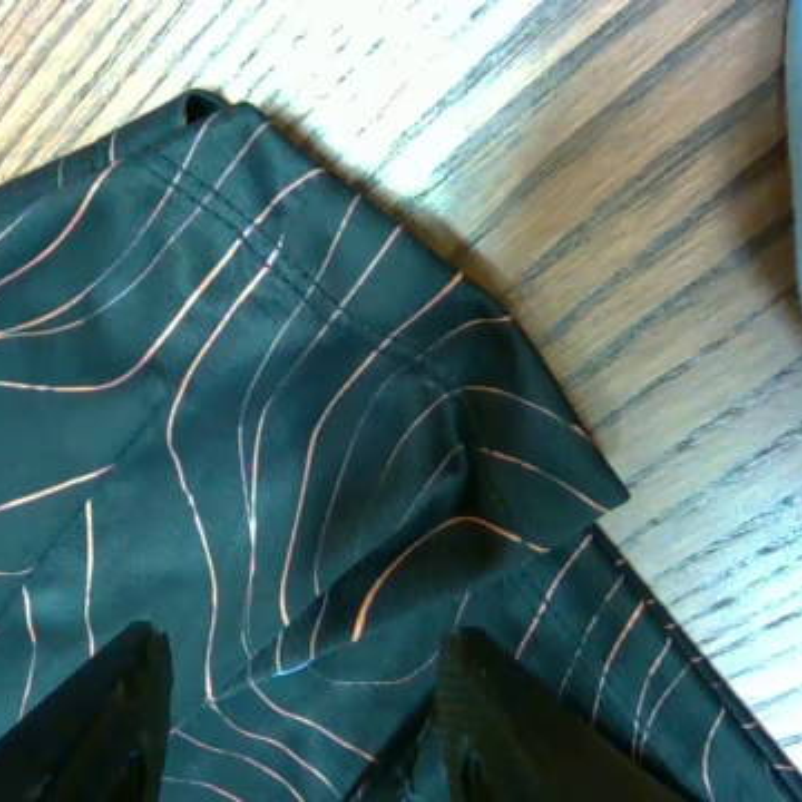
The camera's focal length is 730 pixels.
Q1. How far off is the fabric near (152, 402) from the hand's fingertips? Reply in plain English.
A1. Straight-line range from the fingertips to the fabric near (152, 402): 7.2 cm.

